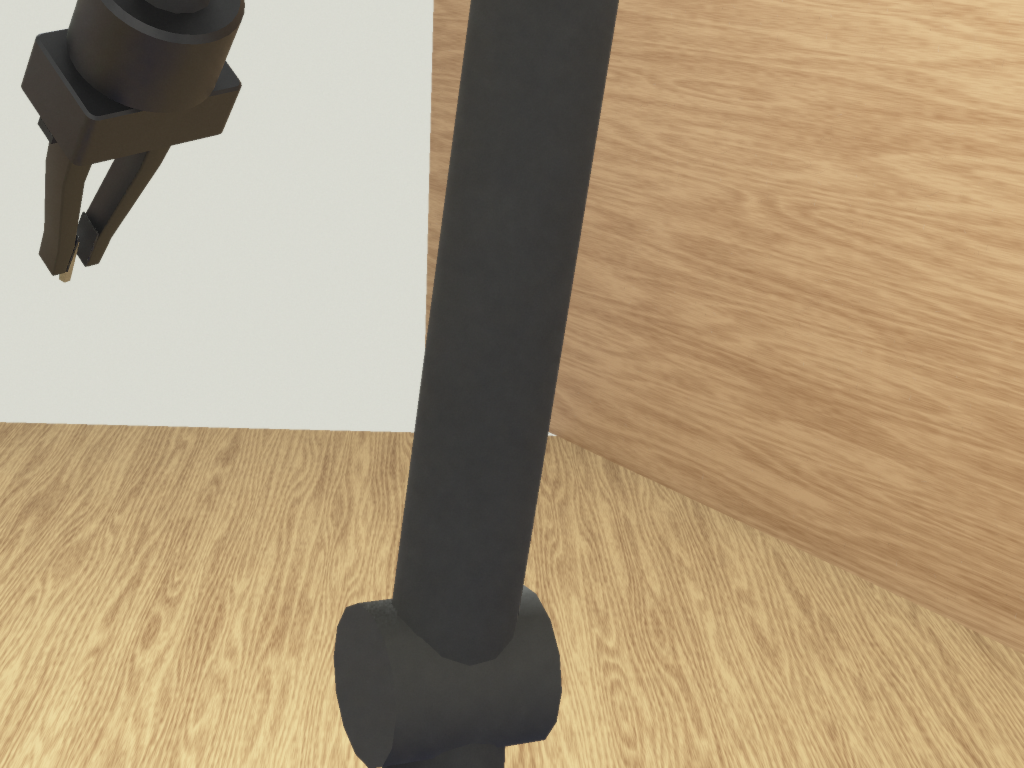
[INFO] point [429, 699] depth value (feet): 2.1
[INFO] 3D distance between point [930, 566] and point [432, 494] (feet): 11.6
[INFO] deeper of point [930, 566] and point [626, 29]: point [626, 29]
[INFO] farther target (point [432, 494], point [194, 494]): point [194, 494]
[INFO] point [626, 29] / point [429, 699] distance (feet): 14.1
[INFO] distant one of point [52, 54], point [758, 504]: point [758, 504]
